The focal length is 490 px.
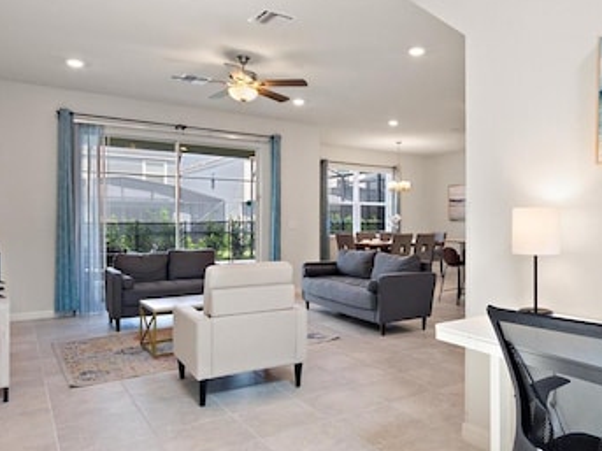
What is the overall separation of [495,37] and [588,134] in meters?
0.83

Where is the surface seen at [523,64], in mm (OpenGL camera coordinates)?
(1196, 866, -2474)

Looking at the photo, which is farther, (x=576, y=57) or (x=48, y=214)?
(x=48, y=214)

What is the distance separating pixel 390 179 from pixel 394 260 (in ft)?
20.7

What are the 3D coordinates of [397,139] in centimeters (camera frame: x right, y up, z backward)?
(199, 174, -979)

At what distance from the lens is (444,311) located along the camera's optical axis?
21.4ft

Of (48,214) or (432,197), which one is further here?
(432,197)

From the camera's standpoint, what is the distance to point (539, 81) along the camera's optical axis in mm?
2396

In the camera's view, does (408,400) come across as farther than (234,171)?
No

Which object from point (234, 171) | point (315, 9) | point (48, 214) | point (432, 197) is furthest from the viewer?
point (432, 197)

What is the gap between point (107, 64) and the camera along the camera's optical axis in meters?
5.79

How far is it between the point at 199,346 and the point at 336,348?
1774 millimetres

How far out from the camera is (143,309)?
5.15 metres

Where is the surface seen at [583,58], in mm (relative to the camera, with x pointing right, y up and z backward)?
(1363, 806, -2180)

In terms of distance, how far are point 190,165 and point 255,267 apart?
468 cm

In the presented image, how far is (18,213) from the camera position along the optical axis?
6830 millimetres

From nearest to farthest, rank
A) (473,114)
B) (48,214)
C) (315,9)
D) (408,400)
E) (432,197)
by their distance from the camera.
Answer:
(473,114)
(408,400)
(315,9)
(48,214)
(432,197)

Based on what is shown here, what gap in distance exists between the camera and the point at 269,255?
27.2 feet

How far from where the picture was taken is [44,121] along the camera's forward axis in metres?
6.92

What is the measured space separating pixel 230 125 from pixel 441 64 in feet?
12.6

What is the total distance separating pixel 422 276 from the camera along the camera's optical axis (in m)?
5.48

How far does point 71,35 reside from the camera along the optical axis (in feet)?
16.4

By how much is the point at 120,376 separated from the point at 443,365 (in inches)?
104
